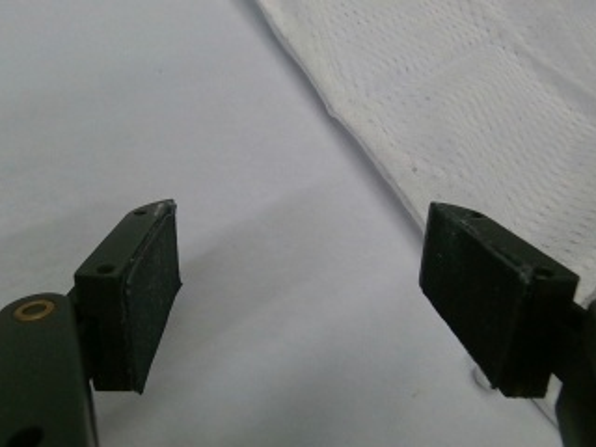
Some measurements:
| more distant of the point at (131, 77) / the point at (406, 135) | the point at (406, 135) |
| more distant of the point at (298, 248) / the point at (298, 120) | the point at (298, 120) |
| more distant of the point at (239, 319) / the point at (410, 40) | the point at (410, 40) |
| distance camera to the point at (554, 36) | 263 millimeters |
